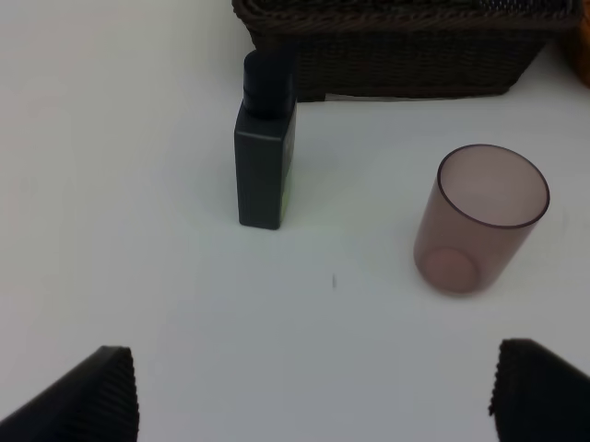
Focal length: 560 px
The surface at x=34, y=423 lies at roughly 8.4 cm from the camera.
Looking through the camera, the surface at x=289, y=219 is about 45.7 cm away.
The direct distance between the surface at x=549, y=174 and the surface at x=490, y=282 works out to 15.2 cm.
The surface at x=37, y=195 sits 46.5 cm from the camera.
